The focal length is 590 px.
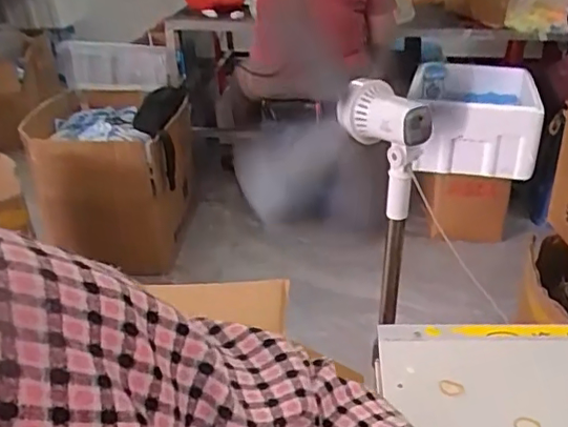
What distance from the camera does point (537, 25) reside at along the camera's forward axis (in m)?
1.869

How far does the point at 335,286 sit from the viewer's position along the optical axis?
1.764 m

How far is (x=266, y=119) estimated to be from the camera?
201.0 centimetres

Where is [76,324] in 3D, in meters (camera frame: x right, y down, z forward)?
(-0.069, 0.038, 0.211)

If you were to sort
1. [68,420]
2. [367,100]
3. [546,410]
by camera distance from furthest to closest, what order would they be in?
[367,100] → [546,410] → [68,420]

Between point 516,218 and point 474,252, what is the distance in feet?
1.324

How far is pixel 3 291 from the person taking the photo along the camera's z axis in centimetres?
19.4

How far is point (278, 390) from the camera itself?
30.2cm

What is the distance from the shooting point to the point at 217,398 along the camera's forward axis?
0.268 meters

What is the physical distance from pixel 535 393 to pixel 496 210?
54.32 inches

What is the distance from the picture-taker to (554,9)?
1801mm

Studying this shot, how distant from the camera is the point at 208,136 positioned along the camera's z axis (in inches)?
86.96

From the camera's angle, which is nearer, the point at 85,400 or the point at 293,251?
the point at 85,400

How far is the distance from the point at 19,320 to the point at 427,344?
446 millimetres

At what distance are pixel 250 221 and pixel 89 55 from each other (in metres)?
0.710

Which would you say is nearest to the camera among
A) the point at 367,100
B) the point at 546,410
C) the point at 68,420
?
the point at 68,420

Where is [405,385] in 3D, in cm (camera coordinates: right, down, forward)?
(11.2, 15.7, 51.8)

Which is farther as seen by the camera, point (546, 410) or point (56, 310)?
point (546, 410)

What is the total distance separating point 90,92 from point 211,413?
5.476 feet

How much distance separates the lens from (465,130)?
1.581 metres

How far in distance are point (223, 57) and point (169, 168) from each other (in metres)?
0.706

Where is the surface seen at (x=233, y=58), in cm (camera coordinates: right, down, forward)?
(-17.1, -57.1, 231.4)
